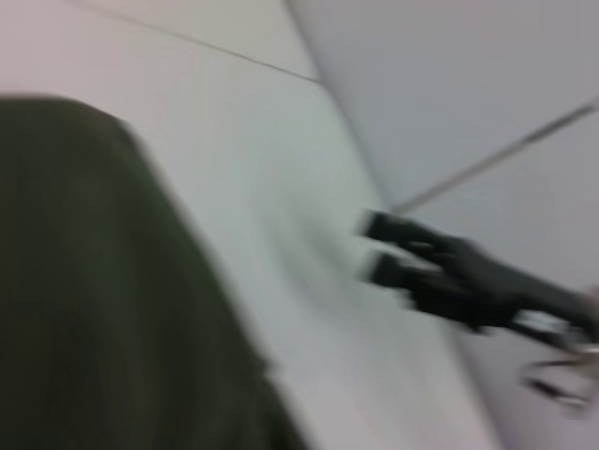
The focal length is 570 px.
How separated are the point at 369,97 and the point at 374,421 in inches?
13.96

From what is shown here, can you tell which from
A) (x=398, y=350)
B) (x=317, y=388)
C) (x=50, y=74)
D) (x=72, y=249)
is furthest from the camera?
(x=398, y=350)

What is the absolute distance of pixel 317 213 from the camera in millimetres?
521

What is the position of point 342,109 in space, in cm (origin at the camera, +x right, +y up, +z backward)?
(5.6, 13.4, -64.6)

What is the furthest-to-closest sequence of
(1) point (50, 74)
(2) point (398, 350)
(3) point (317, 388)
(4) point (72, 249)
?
(2) point (398, 350) → (3) point (317, 388) → (1) point (50, 74) → (4) point (72, 249)

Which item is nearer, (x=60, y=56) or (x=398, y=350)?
(x=60, y=56)

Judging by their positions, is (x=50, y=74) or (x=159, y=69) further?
(x=159, y=69)

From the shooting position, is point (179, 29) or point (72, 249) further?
point (179, 29)

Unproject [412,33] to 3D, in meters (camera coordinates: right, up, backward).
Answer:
(0.126, 0.206, -0.608)

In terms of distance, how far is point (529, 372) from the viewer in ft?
1.988

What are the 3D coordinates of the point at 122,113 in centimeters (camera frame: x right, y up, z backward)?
(-10.4, 6.9, -34.9)

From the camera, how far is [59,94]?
31.0 cm

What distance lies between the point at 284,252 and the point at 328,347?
7.8 cm

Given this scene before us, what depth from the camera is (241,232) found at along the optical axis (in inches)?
15.63

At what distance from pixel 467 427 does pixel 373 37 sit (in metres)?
0.421

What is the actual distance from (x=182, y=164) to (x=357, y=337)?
20.4 centimetres

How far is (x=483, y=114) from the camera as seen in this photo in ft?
1.929

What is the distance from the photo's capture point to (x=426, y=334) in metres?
0.606

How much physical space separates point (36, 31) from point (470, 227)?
44.9 cm

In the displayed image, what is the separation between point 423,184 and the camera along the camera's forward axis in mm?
619

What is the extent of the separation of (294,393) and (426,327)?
0.948 ft

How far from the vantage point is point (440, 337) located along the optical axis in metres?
0.627

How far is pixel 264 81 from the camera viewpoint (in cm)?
55.9
